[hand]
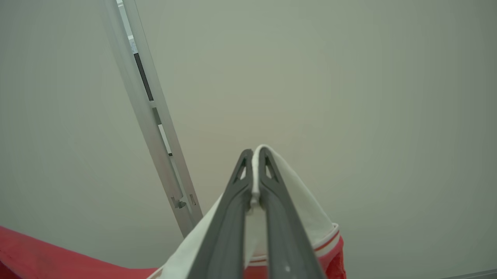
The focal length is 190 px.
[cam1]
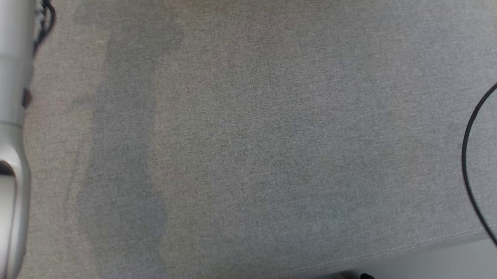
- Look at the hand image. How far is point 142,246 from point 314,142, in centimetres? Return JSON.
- {"estimate_cm": 58.3}
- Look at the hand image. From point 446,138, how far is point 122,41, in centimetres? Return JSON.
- {"estimate_cm": 79.5}
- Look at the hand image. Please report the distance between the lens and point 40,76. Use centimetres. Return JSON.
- {"estimate_cm": 47.4}
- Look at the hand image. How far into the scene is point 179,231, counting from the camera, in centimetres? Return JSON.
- {"estimate_cm": 55.5}
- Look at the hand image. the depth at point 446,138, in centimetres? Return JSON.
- {"estimate_cm": 44.0}
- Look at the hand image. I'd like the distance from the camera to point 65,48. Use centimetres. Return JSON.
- {"estimate_cm": 45.6}
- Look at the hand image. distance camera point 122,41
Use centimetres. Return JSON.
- {"estimate_cm": 43.7}
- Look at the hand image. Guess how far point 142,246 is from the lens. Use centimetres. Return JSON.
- {"estimate_cm": 57.4}
